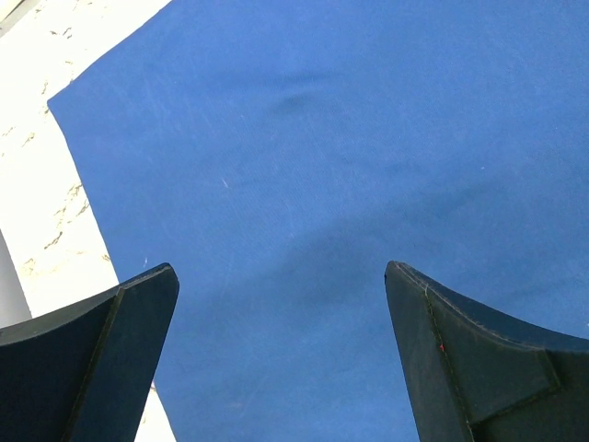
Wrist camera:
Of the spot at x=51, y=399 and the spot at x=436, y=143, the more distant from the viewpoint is the spot at x=436, y=143.
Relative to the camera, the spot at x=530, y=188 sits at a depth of 211 mm.
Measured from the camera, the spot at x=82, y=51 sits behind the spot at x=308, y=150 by 69 mm.
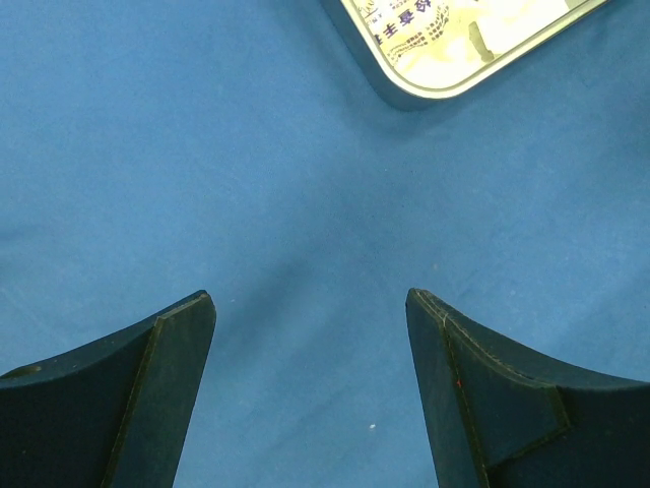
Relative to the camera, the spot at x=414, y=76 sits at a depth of 221 mm.
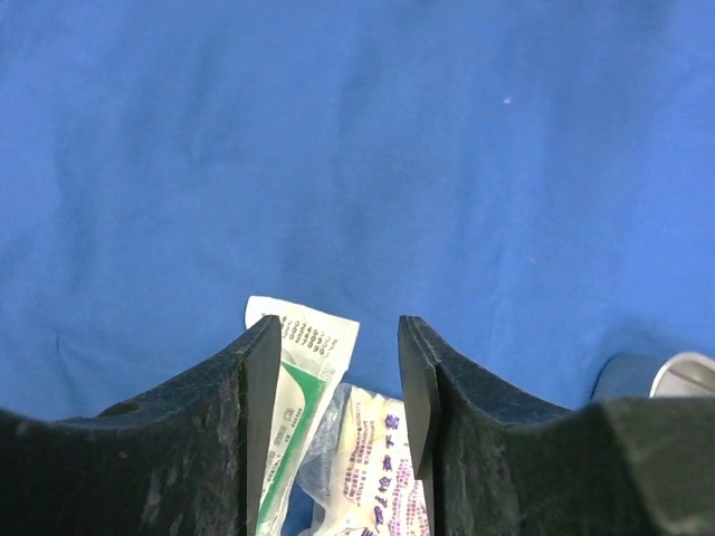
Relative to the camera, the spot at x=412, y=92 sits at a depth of 244 mm.
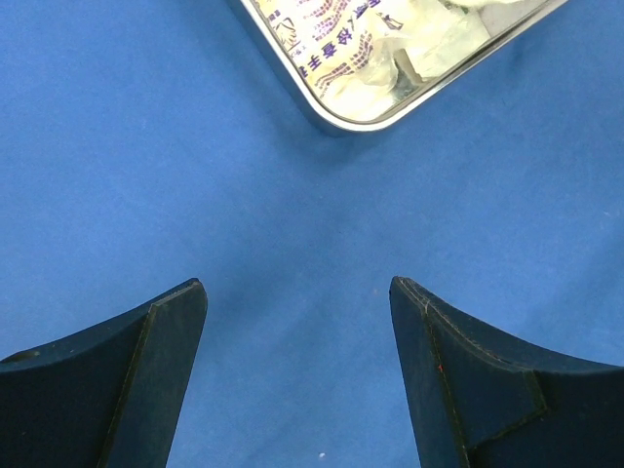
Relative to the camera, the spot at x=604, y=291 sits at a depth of 246 mm.
